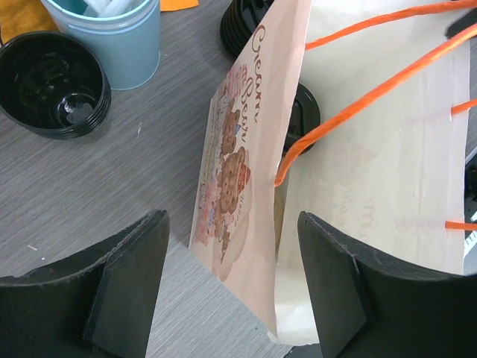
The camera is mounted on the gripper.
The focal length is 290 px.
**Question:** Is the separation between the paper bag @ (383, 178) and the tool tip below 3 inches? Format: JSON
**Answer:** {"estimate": false}

